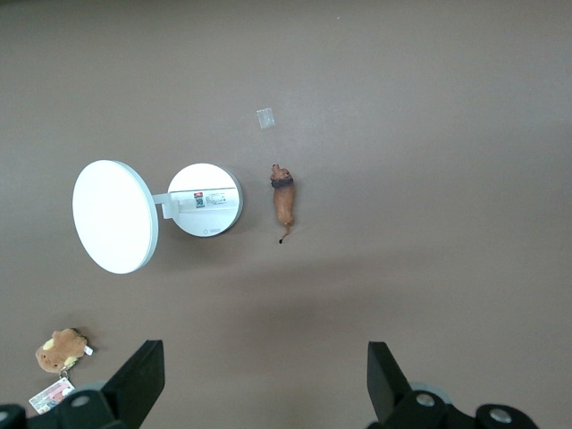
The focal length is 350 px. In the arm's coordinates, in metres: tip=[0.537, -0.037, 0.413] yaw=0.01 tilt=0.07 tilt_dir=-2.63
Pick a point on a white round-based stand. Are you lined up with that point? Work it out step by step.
White round-based stand: pixel (116, 221)
Where the gripper would land: (298, 225)
Offset right in the picture: about -0.175 m
Offset up in the picture: about 0.040 m
Picture right, in the arm's axes = (cos(yaw), sin(yaw)) = (cos(0.01), sin(0.01)) = (1.000, 0.010)
Picture up, in the arm's axes = (-sin(yaw), cos(yaw)) = (-0.010, 1.000)
Move = offset right * picture right + offset up * picture up = -0.175 * (1.000, 0.010) + 0.040 * (-0.010, 1.000) = (-0.175, 0.038) m
Target = tip + move = (0.537, -0.037) + (-0.175, 0.038) = (0.362, 0.001) m
Length of the move = sqrt((-0.175)^2 + 0.038^2) = 0.179 m
Lined up (within 0.02 m)? 0.179 >= 0.02, so no
